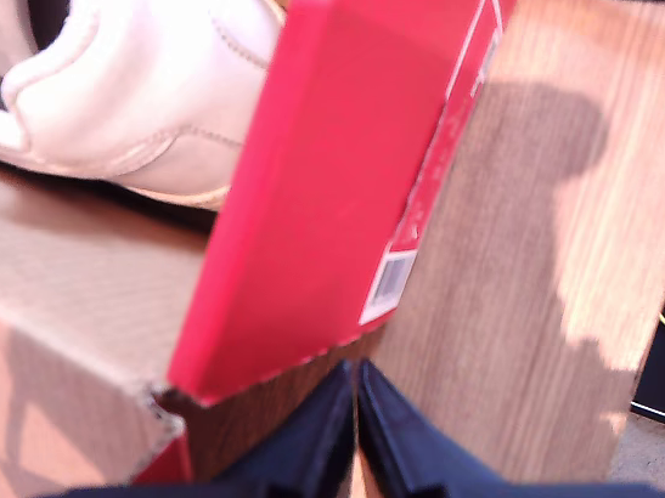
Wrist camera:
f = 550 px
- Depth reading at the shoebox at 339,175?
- The shoebox at 339,175 sits about 9.0 centimeters away.
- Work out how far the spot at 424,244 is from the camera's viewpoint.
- 18.0 centimeters from the camera.
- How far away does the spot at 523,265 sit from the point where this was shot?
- 16.9 centimeters.
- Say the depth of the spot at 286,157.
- It's 7.2 centimeters away.
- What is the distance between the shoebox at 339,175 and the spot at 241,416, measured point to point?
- Best guess: 14.1 centimeters.
